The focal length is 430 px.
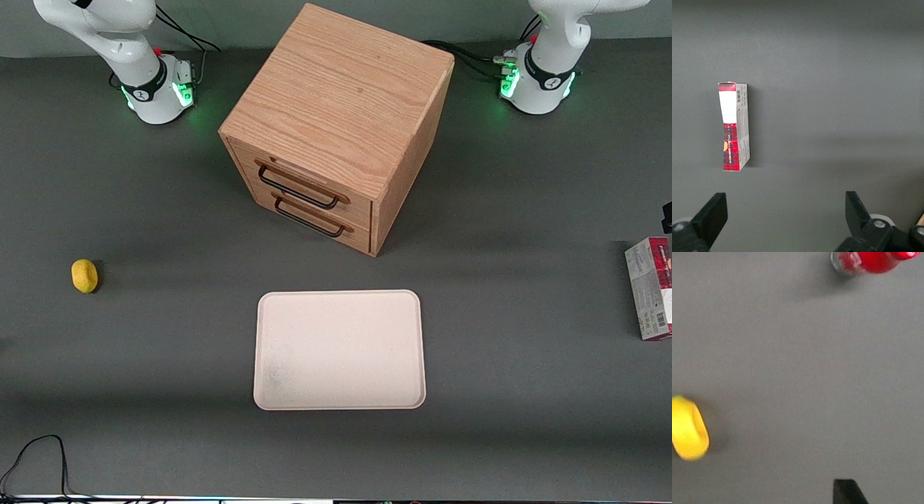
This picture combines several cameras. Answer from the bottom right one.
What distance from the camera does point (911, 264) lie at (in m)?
0.593

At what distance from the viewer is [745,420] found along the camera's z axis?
596 millimetres

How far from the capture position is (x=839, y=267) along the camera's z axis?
1.786ft

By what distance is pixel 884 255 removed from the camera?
1.406 ft

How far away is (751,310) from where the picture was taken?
0.566 meters

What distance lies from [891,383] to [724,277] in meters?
0.271

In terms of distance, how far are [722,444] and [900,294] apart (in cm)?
31.6

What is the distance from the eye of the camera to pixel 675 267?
0.535m

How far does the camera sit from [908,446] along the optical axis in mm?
647

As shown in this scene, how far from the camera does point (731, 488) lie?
24.16 inches

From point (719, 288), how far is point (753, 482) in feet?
0.903

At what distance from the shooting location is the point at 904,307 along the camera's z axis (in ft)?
1.981

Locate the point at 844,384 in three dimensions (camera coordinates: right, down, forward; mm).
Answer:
(61, 7, 611)

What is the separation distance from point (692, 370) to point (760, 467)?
16.7 centimetres

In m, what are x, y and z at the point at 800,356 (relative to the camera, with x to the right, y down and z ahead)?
(0.002, -0.030, 0.592)

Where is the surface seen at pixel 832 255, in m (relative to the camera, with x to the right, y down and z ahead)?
(0.043, -0.160, 0.564)

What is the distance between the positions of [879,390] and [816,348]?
108 mm
